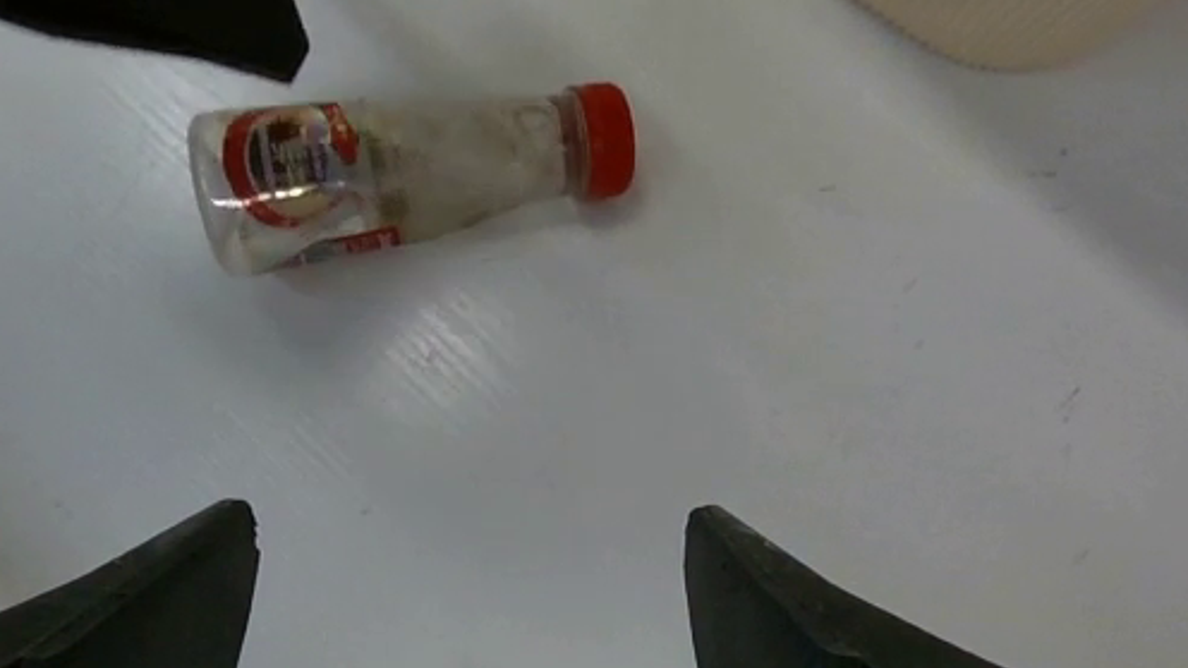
### In image pixels, stepping by dx = x of the red cap @ (607, 111) minus x of the bottle @ (298, 183) moves you which way, right or left?
A: right
B: left
A

### Poking the bottle @ (298, 183) so it moves toward the image's vertical centre line: left or right side?
A: right
B: left
B

